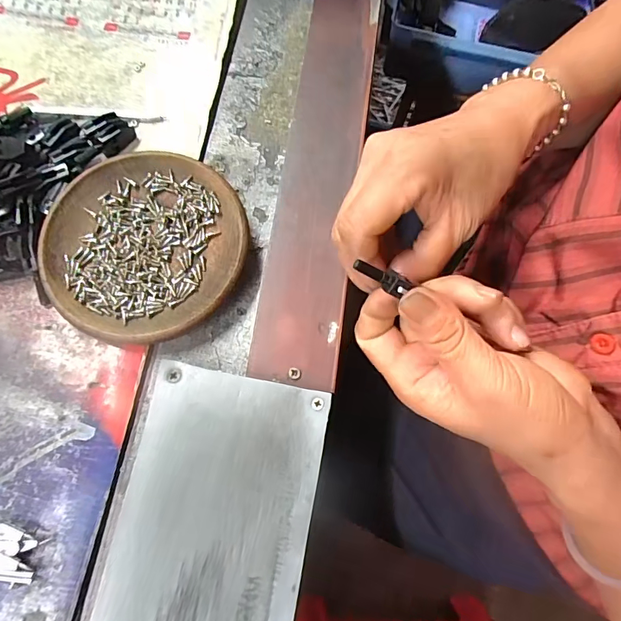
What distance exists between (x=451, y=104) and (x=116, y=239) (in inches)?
17.78

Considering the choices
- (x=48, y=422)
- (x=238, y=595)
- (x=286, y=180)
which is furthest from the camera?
(x=286, y=180)

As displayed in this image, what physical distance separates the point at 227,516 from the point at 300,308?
0.116 metres

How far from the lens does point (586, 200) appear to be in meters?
0.246

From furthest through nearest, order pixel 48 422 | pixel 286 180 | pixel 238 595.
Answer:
pixel 286 180
pixel 48 422
pixel 238 595

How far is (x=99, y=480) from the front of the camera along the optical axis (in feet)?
0.725

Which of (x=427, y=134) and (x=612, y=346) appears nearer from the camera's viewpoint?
(x=427, y=134)

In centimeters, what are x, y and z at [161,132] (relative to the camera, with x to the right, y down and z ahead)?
(-9.8, -11.7, 27.9)

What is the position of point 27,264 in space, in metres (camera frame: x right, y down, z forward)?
(-0.160, -0.026, 0.240)

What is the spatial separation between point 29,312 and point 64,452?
3.26 inches

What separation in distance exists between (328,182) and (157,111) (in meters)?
0.125

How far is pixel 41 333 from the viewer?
24.0 cm

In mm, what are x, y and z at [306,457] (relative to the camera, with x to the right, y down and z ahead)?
(-2, 77, 220)

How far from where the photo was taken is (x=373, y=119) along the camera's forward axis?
3.216ft

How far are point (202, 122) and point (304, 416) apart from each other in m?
0.199

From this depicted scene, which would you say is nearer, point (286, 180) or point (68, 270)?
point (68, 270)

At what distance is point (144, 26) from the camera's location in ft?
0.986

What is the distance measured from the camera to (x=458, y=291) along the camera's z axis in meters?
0.204

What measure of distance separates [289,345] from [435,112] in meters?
0.440

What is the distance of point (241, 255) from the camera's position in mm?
239

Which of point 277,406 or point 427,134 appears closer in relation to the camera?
point 427,134

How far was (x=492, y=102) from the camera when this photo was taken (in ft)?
0.769

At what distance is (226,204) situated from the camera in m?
0.251
